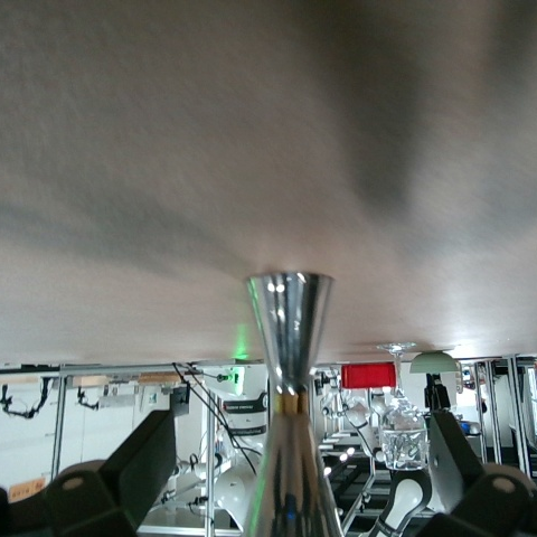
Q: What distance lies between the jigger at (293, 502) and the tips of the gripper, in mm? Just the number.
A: 24
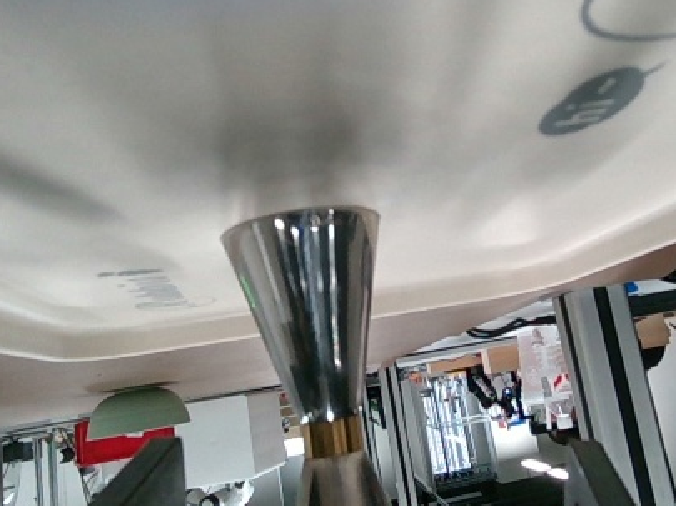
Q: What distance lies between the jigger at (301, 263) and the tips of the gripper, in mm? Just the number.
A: 59
